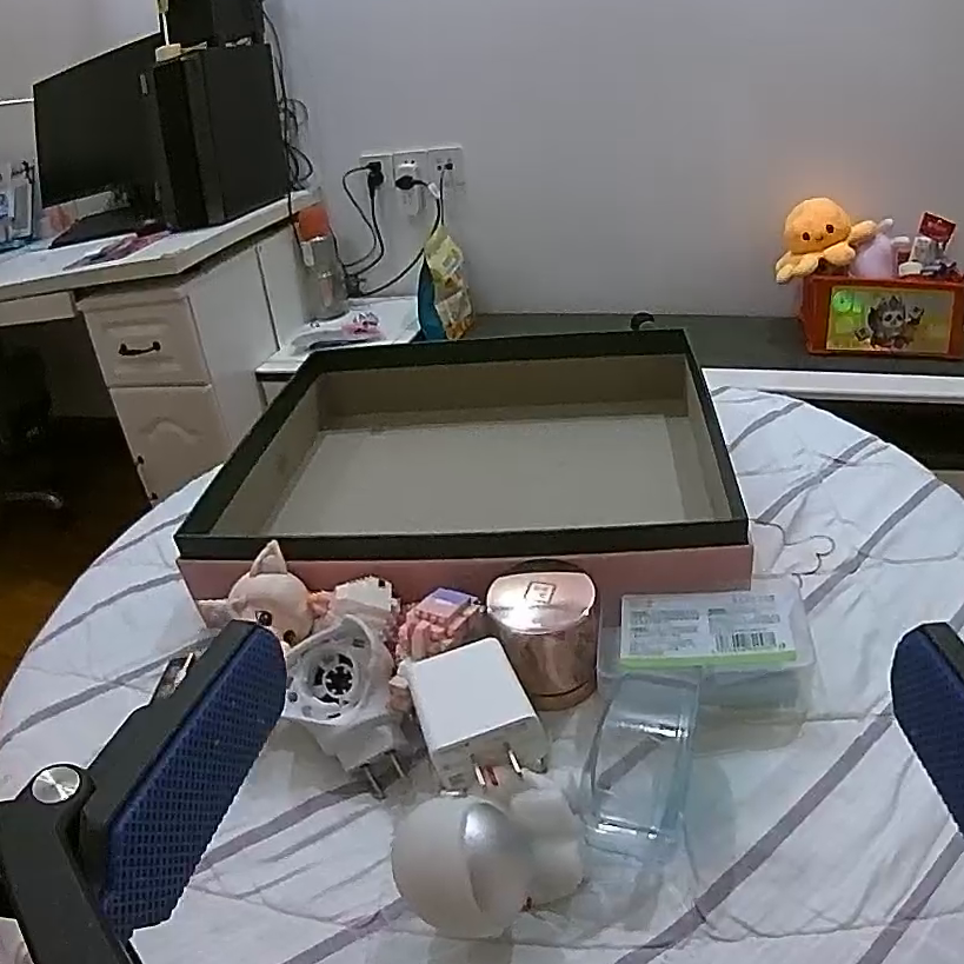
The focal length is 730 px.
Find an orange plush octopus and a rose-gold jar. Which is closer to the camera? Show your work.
Orange plush octopus: pixel (817, 231), depth ≈ 129.2 cm
Rose-gold jar: pixel (542, 607), depth ≈ 28.8 cm
Depths: 28.8 < 129.2
Answer: rose-gold jar
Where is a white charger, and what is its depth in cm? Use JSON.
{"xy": [477, 719], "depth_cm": 23.2}
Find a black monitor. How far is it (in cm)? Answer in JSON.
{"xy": [91, 114], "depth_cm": 138.2}
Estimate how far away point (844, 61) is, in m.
1.28
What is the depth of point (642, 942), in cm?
19.5
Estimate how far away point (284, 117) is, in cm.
150.1
